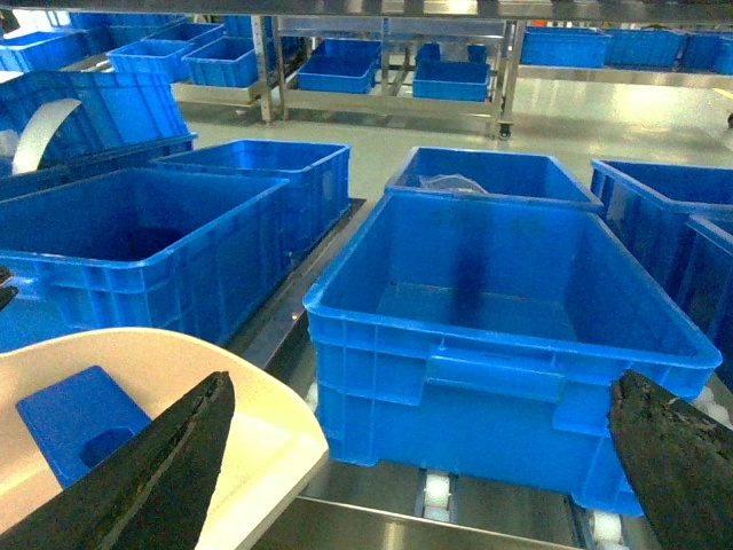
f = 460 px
> What's the as-the-crow-flies distance from the spot at pixel (154, 140) to the metal roller shelf at (343, 509)? Round it.
103 centimeters
> In terms of depth, which comes first from the camera: the spot at pixel (494, 290) or the metal roller shelf at (343, 509)?
the metal roller shelf at (343, 509)
> how far past the spot at pixel (406, 175) is the spot at pixel (154, 140), depth-wise
Round it.
17 centimeters
> Going by depth from the camera, is the spot at pixel (640, 457) the nearer one relative to the spot at pixel (324, 421)? True or false?
true
> I need to know if the spot at pixel (339, 160) is closer than 66 centimeters to the camera. True or false?
false
> Along the viewing direction, how far away is the spot at pixel (289, 165)? Round it.
116 centimeters
> Measure the spot at pixel (640, 457) to the spot at pixel (494, 290), straight line. Round it.
70 centimeters
